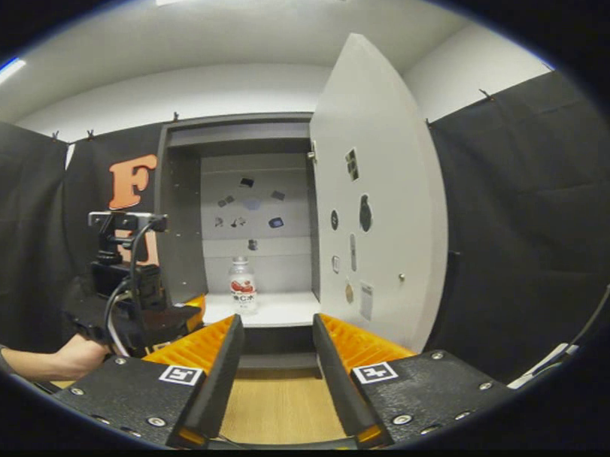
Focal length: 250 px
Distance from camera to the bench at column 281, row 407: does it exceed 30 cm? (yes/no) yes
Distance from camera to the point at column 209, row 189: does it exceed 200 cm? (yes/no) no
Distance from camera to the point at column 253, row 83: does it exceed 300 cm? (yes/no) no
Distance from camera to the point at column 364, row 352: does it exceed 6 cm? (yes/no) yes
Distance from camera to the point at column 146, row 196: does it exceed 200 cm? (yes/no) no
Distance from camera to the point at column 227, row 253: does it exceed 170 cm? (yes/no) no
